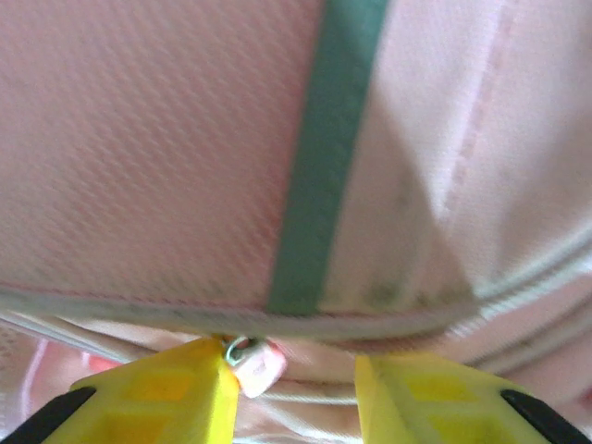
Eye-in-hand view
Which of pixel [303, 389] and pixel [402, 199] is at the front, depth-wise?

pixel [402, 199]

Distance of pixel [227, 128] from the lens (mm)? Leave out the unit.

67

Tell me the distance from the viewpoint to pixel [187, 352]. Report lengths in mm. Leave out the unit.

79

